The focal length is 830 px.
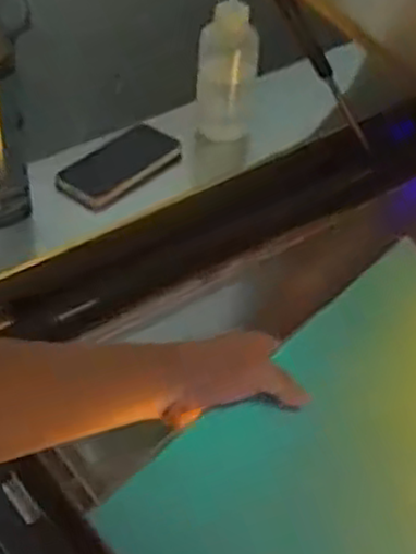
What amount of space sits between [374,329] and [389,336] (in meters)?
0.013

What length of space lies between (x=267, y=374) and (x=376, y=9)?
0.649 m

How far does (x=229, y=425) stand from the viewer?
2.109ft

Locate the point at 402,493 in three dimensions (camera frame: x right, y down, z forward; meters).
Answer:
(0.154, 0.172, 0.663)

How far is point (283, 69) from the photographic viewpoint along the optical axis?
45.71 inches

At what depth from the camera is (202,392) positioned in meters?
0.620

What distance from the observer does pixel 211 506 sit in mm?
655

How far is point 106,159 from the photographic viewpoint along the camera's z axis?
998 millimetres

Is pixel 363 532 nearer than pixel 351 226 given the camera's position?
Yes

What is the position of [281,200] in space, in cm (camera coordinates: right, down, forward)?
(9.5, -9.9, 108.5)

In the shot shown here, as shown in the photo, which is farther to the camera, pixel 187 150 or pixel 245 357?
pixel 187 150

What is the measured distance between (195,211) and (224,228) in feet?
0.144

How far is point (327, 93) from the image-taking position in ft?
4.004

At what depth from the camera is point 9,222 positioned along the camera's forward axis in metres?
0.921

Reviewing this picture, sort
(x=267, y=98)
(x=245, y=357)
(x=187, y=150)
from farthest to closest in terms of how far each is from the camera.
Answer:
(x=267, y=98)
(x=187, y=150)
(x=245, y=357)

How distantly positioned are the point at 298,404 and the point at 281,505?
0.277 feet

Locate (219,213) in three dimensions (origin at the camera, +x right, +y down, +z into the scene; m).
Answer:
(0.014, -0.080, 1.063)

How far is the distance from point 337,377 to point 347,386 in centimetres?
1.1

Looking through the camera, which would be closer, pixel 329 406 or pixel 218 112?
pixel 329 406

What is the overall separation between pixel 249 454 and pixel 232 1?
23.33 inches

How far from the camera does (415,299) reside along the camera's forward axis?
25.89 inches

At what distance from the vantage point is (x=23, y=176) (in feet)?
3.247

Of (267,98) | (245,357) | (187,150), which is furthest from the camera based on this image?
(267,98)
